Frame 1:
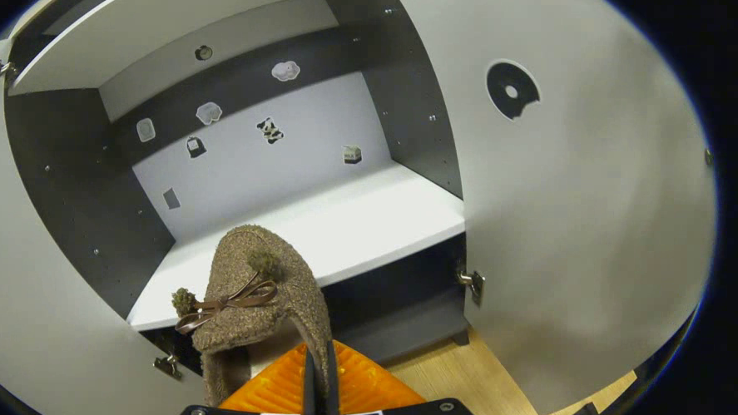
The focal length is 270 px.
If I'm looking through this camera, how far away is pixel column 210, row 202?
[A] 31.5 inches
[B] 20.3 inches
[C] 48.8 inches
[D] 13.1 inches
B
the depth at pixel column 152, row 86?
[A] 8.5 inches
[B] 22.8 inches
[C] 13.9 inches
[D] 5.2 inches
C
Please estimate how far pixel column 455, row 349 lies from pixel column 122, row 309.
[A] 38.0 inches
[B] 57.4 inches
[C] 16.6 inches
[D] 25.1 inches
D
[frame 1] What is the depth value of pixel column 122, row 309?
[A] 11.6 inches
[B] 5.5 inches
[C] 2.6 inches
A
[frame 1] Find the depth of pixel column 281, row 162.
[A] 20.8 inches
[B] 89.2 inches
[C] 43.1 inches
A
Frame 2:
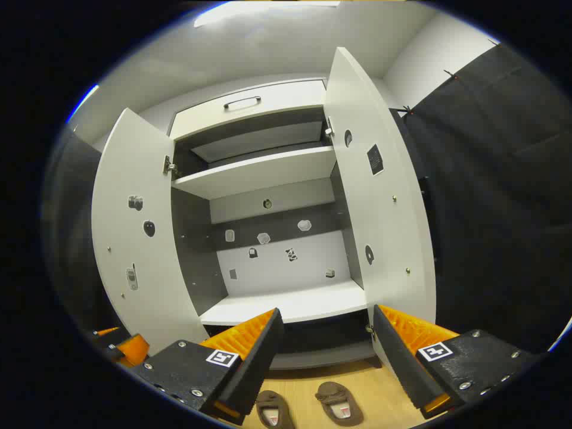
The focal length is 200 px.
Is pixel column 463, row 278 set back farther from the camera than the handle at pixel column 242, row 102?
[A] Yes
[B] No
A
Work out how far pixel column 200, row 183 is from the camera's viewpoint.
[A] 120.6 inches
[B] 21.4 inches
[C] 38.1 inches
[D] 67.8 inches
B
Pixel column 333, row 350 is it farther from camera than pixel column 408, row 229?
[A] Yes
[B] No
A
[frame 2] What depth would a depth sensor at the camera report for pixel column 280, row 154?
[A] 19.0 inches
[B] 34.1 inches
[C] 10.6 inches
A
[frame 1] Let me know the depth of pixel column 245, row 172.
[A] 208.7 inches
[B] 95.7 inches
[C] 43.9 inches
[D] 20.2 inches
D
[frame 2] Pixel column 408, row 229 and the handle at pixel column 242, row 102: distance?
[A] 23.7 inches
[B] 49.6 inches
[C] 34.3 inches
A
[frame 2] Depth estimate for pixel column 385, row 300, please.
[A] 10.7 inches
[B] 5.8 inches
A
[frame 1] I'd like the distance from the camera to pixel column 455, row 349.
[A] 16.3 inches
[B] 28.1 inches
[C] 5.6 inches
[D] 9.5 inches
A
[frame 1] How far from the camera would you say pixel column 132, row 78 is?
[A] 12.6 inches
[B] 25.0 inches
A
